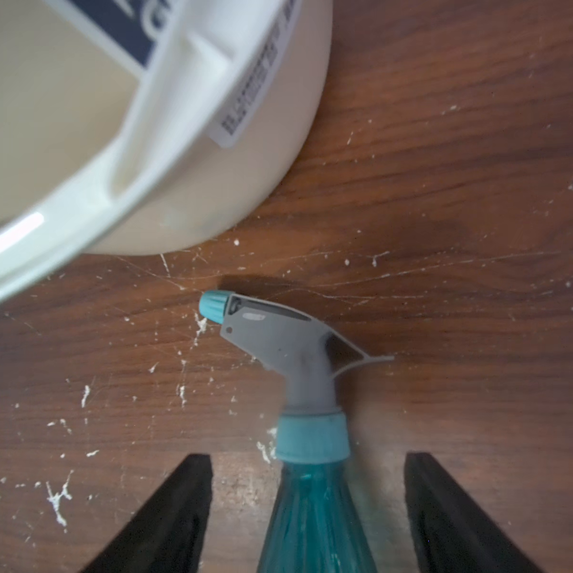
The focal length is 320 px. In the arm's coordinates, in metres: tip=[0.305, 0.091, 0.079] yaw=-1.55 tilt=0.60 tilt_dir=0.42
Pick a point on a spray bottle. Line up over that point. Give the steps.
Spray bottle: at (314, 538)
Where the gripper would land: (320, 425)
Error right in the picture ≈ -0.001 m
Error up in the picture ≈ -0.038 m
Picture right, in the arm's axes = (cos(yaw), sin(yaw)) = (cos(-1.55), sin(-1.55)) = (0.021, -1.000)
Picture up, in the arm's axes = (-sin(yaw), cos(yaw)) = (1.000, 0.021)
Move = error right * picture right + error up * picture up = -0.001 * (0.021, -1.000) + (-0.038) * (1.000, 0.021) = (-0.038, 0.000) m
Target = tip + move = (0.305, 0.091) + (-0.038, 0.000) = (0.267, 0.091) m
Distance to move = sqrt((-0.038)^2 + 0.000^2) = 0.038 m
Lined up to begin with (within 0.02 m)? 0.038 >= 0.02, so no
